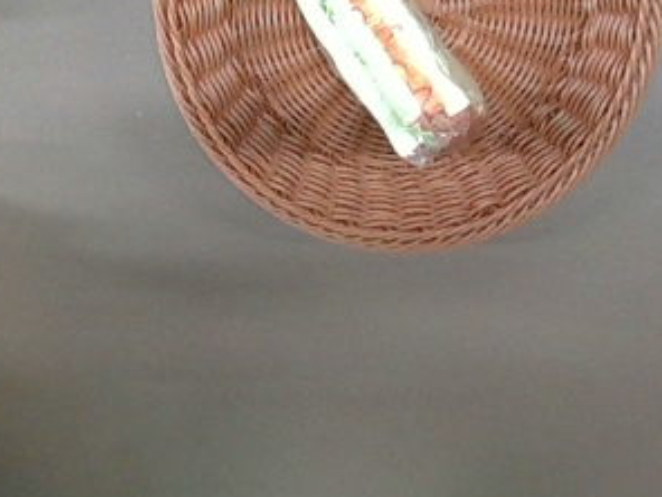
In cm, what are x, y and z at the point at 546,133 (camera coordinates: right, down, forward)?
(13.6, -7.2, 54.7)

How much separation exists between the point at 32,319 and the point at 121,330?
0.223 feet

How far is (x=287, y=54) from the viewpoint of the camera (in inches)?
21.84

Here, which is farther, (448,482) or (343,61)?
(448,482)

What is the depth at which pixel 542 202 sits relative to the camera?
533mm

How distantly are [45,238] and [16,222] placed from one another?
0.02 m

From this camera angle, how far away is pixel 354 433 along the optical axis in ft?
2.19

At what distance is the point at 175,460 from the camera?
68.6 centimetres

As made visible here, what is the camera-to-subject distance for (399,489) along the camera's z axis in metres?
0.68

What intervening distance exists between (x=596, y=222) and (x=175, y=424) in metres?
0.35

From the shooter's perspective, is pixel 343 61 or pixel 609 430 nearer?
pixel 343 61

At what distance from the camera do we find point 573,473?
2.193ft

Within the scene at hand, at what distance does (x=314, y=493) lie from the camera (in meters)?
0.69

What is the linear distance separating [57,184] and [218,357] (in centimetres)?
17.1

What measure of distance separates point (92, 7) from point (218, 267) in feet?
0.64

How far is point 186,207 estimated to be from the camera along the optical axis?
0.61 meters

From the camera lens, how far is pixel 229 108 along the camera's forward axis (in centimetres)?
54.8

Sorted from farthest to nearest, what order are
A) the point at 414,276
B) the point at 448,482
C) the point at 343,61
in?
the point at 448,482, the point at 414,276, the point at 343,61

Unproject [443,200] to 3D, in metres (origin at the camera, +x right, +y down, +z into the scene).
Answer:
(0.073, -0.031, 0.560)

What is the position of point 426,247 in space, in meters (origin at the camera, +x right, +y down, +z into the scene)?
(0.060, 0.000, 0.549)

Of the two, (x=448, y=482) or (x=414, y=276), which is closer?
(x=414, y=276)

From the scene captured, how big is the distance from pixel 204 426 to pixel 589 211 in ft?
1.08

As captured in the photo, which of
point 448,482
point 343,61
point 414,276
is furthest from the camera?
point 448,482
